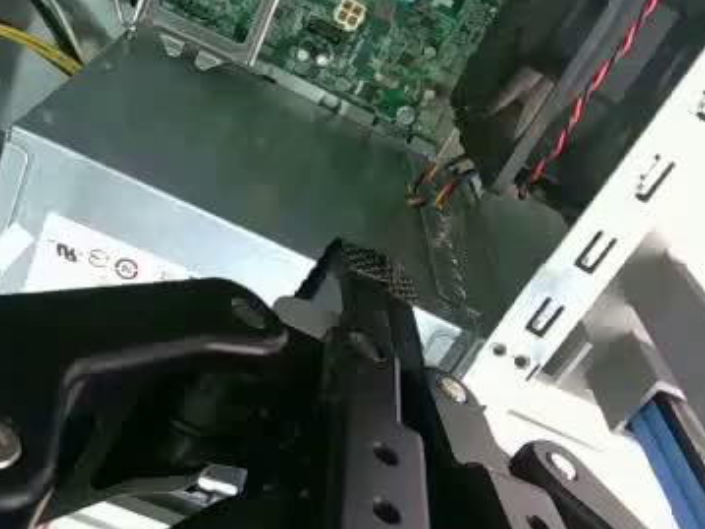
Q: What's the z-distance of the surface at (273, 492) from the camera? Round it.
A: Approximately 4 in.
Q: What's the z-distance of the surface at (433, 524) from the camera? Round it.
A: Approximately 4 in.
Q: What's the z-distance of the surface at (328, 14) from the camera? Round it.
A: Approximately 13 in.
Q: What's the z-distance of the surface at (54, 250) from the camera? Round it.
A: Approximately 8 in.
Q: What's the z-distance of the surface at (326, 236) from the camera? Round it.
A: Approximately 9 in.
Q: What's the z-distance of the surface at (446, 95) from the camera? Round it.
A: Approximately 13 in.
